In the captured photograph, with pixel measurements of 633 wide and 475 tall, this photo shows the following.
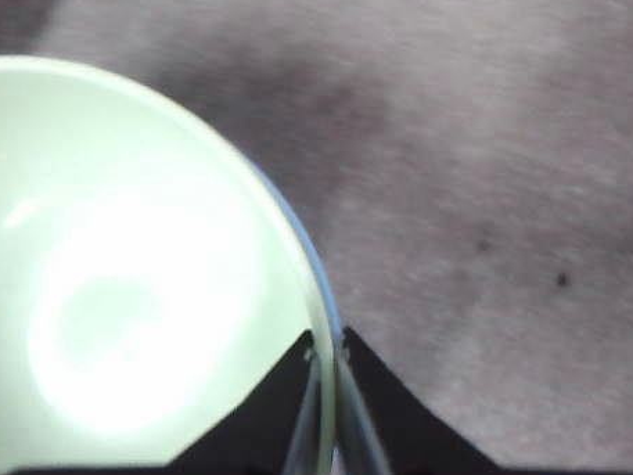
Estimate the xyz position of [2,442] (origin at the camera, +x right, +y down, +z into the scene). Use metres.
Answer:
(-0.080, 0.052, 0.162)

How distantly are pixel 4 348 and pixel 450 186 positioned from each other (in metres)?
0.132

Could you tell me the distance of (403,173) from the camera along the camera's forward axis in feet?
0.626

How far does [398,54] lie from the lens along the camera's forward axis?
0.632 ft

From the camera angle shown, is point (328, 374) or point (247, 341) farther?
point (247, 341)

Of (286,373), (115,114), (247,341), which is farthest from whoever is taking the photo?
(247,341)

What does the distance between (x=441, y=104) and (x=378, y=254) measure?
0.163 feet

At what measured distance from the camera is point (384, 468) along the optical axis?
8.0cm

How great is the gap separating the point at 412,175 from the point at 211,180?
68 mm

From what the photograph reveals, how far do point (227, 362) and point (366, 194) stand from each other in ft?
0.218

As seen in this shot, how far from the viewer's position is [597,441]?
0.177 metres

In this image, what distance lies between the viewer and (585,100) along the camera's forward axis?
18.1 centimetres

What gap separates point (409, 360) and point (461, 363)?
0.051ft

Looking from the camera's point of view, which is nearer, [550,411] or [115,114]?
[115,114]

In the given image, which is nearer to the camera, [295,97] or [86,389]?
[86,389]

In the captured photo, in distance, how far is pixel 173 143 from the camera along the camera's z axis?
145 mm

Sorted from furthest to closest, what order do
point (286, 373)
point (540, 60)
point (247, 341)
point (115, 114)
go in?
point (540, 60), point (247, 341), point (115, 114), point (286, 373)

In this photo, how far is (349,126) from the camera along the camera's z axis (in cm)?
19.5

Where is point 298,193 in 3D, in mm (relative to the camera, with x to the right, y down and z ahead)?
(-6, -14, 197)

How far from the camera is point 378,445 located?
3.36 inches

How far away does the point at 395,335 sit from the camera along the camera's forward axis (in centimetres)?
18.9

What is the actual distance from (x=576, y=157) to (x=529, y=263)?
1.33 inches

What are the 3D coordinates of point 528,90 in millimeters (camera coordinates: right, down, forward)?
(63, -44, 184)
